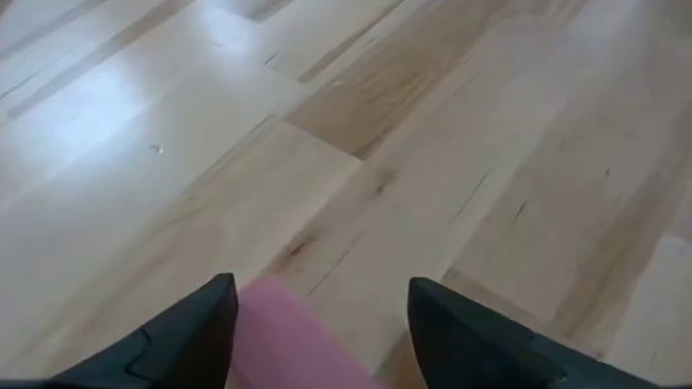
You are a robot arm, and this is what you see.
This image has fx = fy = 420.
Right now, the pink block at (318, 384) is 2.2 centimeters from the gripper tips.
